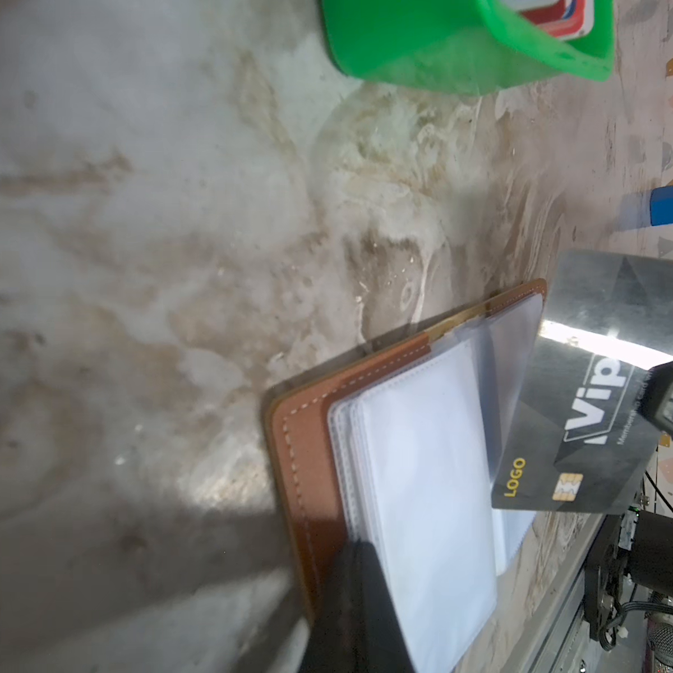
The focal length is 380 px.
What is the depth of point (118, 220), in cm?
6.1
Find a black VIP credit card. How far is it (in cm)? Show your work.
Location: (627, 309)
Endpoints: (574, 511), (646, 258)
Size in pixels = sqrt((646 - 574)**2 + (511 - 258)**2) = 263 px
True size ~ 8.5 cm
Depth = focal length * true size / size in pixels = 380 * 8.5 / 263 = 12.3 cm
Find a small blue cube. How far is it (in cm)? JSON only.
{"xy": [669, 197], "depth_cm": 42.2}
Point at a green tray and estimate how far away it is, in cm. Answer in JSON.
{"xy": [467, 47], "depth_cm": 7.9}
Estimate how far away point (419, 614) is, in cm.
11.1
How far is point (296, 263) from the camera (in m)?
0.09
